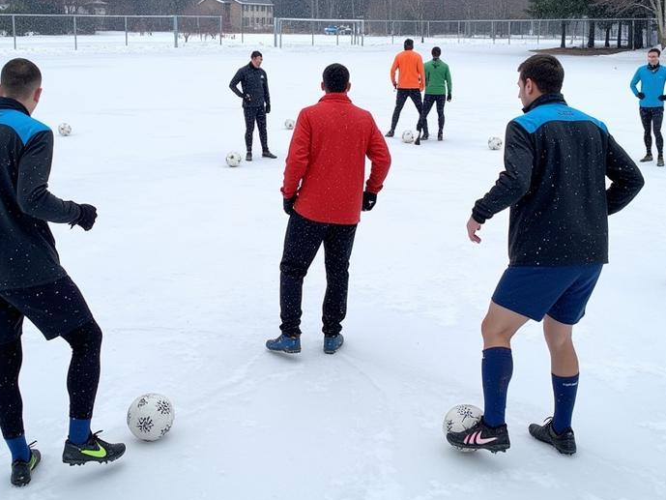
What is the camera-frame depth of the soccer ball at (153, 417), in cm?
379.1
